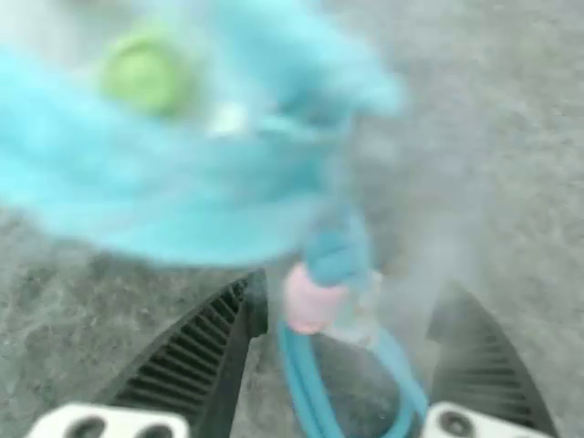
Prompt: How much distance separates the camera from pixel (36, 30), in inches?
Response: approx. 8.8 inches

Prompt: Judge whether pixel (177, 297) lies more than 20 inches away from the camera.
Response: no

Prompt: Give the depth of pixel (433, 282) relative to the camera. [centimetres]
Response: approx. 18.2 centimetres

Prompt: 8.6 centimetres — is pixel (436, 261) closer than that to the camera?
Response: no

